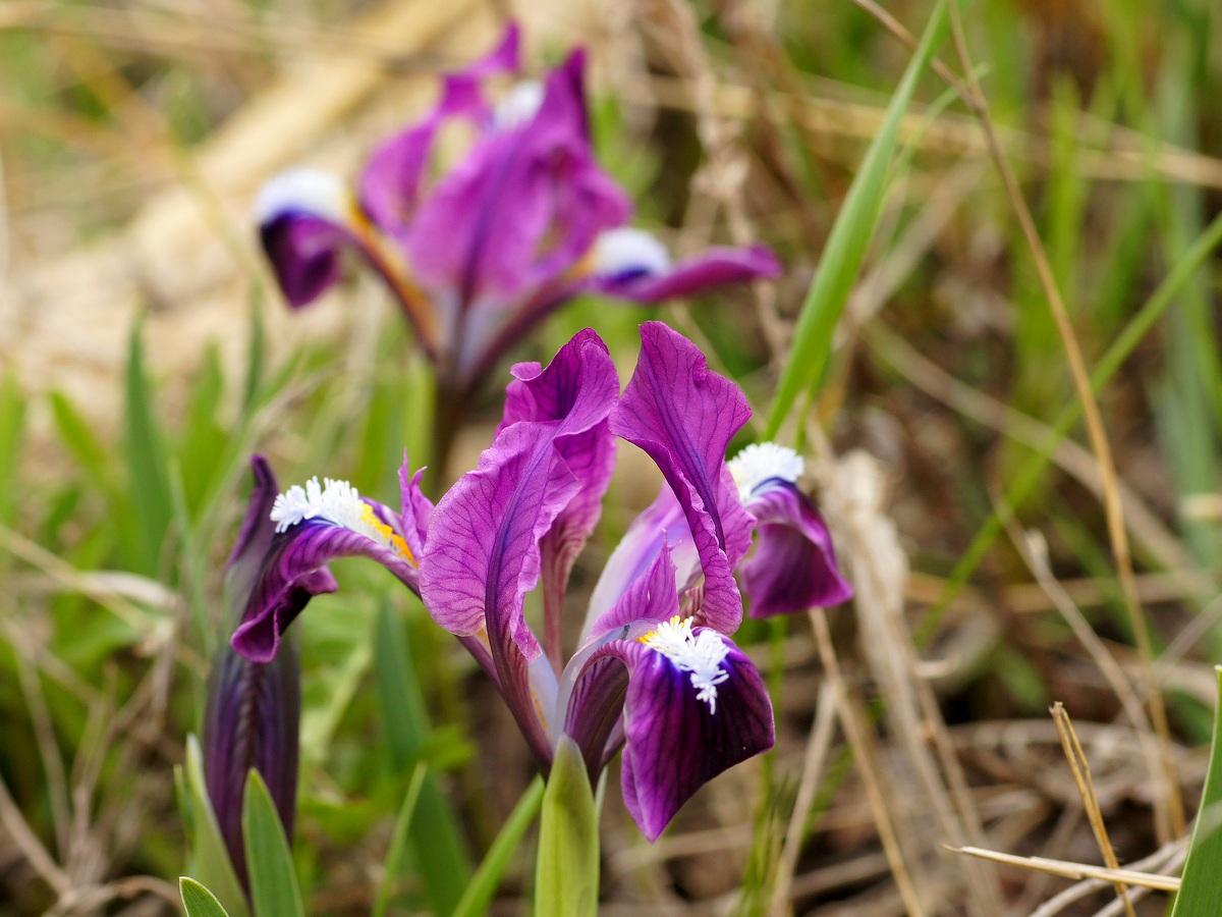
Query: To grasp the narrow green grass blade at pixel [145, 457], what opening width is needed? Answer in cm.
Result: approximately 0.5cm
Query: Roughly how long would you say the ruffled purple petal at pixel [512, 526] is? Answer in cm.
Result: approximately 3.7cm
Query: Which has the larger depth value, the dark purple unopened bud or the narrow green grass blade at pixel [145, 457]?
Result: the narrow green grass blade
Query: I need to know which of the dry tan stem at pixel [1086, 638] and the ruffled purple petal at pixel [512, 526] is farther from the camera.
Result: the dry tan stem
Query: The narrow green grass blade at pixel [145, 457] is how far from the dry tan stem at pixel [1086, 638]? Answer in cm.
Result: approximately 12.5cm
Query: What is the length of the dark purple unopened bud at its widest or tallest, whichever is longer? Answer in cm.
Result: approximately 4.3cm
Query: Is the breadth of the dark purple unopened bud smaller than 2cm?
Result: yes
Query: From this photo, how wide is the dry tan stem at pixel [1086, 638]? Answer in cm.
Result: approximately 0.2cm
